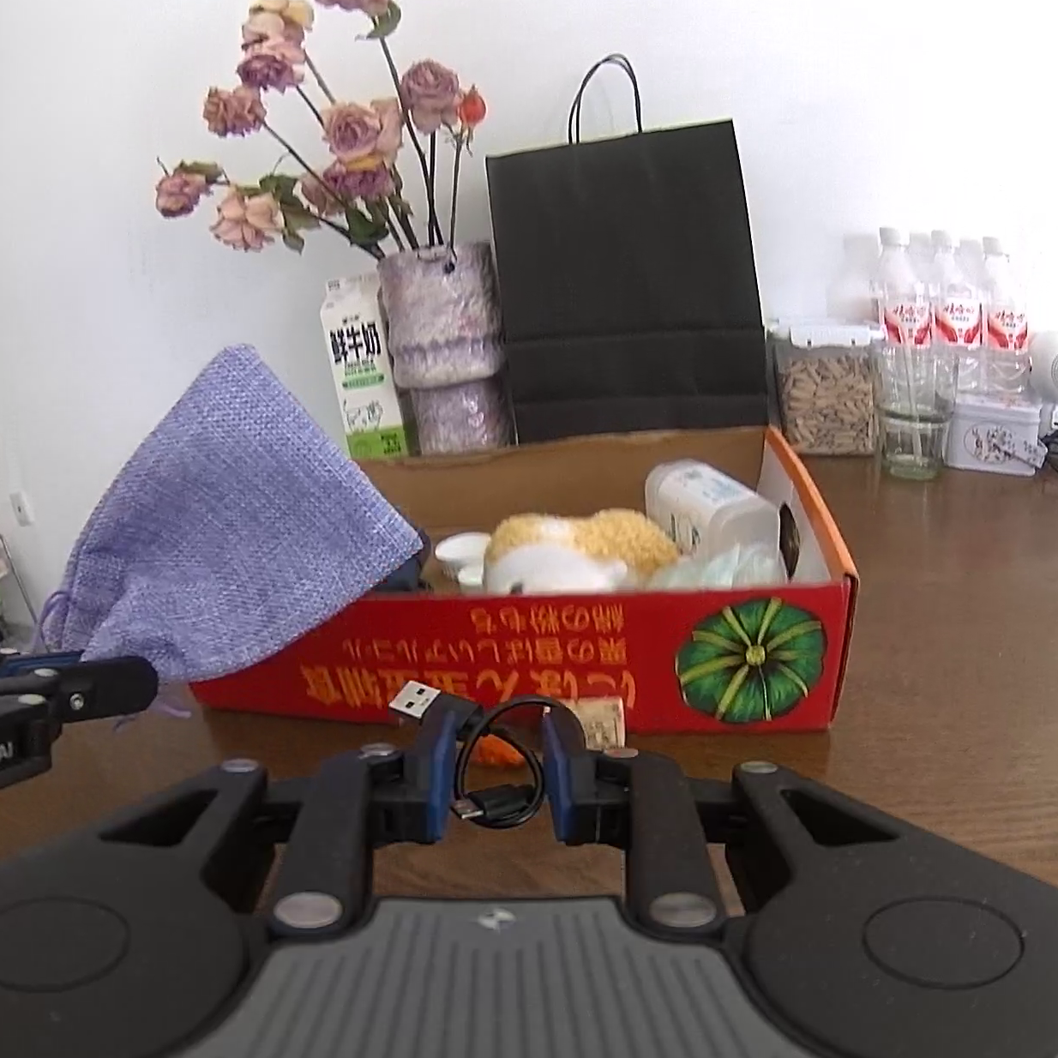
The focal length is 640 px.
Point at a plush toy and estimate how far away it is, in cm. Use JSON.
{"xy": [538, 554], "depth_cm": 28.8}
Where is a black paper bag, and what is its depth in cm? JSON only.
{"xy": [628, 283], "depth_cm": 55.1}
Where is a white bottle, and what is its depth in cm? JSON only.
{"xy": [904, 303], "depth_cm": 49.9}
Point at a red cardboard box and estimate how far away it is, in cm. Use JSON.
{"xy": [756, 658], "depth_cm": 22.8}
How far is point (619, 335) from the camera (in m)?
0.576
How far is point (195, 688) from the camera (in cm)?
32.3
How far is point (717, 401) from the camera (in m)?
0.564
